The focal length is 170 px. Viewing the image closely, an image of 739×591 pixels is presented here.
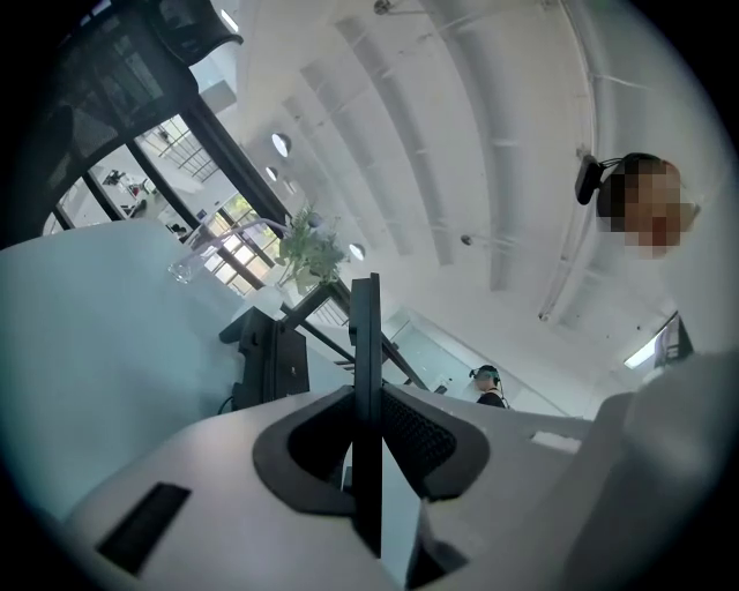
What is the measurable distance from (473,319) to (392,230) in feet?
10.516

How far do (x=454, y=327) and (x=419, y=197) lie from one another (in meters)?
2.841

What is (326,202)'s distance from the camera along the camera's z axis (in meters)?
5.462

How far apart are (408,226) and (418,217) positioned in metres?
0.486

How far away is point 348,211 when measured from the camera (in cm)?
529.5

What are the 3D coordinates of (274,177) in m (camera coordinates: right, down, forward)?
(-3.207, -4.003, 4.805)

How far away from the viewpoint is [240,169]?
36.5 centimetres

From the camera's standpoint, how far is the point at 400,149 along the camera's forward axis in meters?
2.788

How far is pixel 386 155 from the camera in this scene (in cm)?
311.0

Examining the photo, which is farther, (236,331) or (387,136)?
(387,136)

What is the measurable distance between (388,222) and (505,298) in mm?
3488

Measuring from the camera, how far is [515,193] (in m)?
1.813

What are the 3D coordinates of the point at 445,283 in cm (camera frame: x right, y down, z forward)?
(185.8, -28.7, 405.1)

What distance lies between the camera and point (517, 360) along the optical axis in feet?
7.935

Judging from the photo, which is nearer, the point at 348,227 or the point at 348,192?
the point at 348,192

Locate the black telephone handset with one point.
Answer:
[366, 345]

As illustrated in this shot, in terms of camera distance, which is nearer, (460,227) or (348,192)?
(460,227)

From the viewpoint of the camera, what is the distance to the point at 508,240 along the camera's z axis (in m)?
2.384
